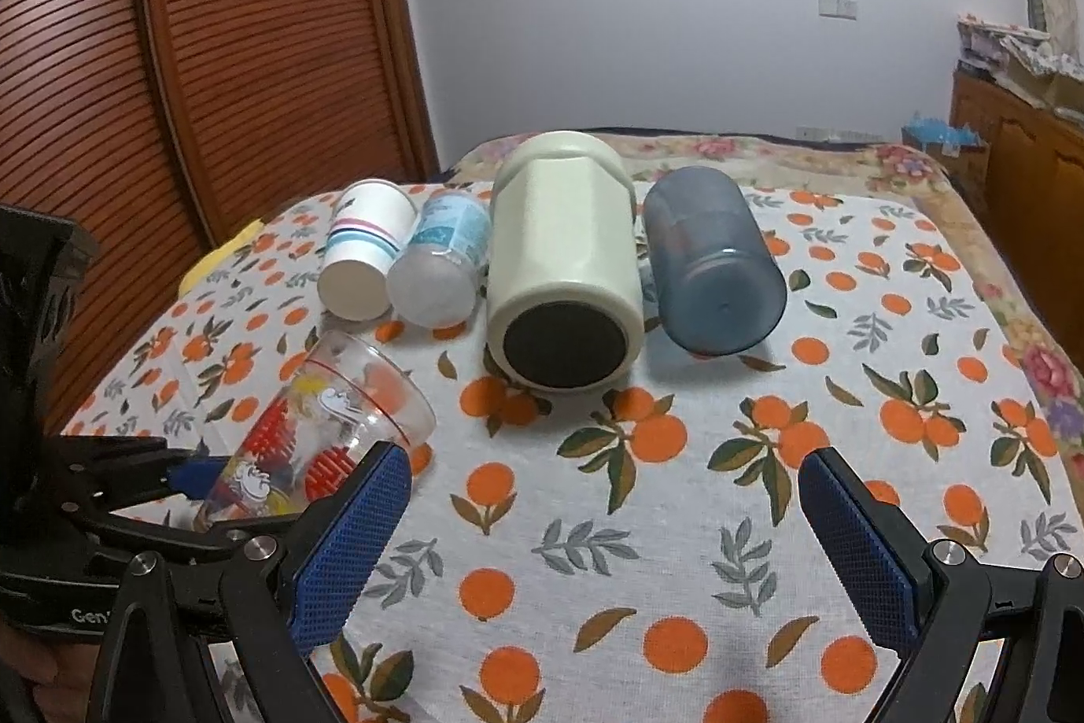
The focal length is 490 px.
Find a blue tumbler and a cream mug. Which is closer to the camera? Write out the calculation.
Blue tumbler: pixel (710, 268), depth ≈ 21.3 cm
Cream mug: pixel (565, 276), depth ≈ 19.2 cm
Compare the depths: 19.2 < 21.3
Closer: cream mug
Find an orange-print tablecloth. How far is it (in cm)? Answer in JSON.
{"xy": [698, 496], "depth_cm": 18.1}
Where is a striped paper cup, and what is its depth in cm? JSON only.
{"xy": [364, 252], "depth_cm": 26.8}
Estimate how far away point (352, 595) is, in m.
0.07
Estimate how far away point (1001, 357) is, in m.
0.21
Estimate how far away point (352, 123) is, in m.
1.05
